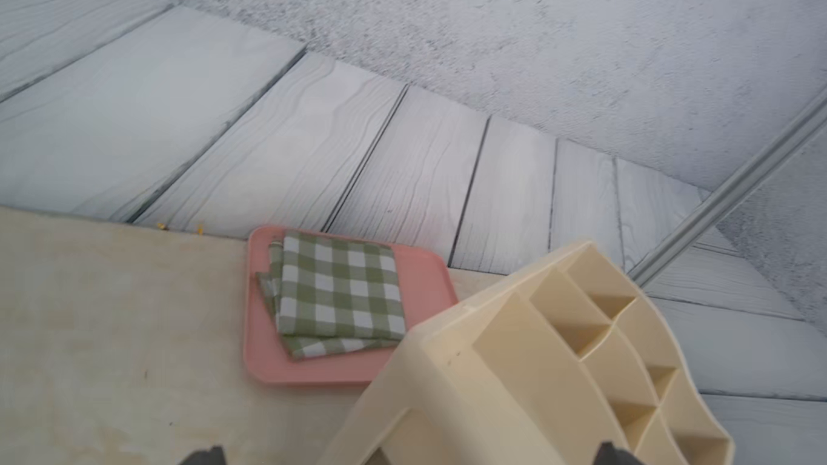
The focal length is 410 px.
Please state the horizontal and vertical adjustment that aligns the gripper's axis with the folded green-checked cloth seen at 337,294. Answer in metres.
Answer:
Aligning the claw with the folded green-checked cloth seen at 337,294 in the tool frame takes 0.073 m to the left and 0.210 m down.
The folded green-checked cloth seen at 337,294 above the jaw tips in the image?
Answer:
Yes.
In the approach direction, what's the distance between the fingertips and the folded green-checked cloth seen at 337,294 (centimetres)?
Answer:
The folded green-checked cloth seen at 337,294 is 35.7 cm ahead.
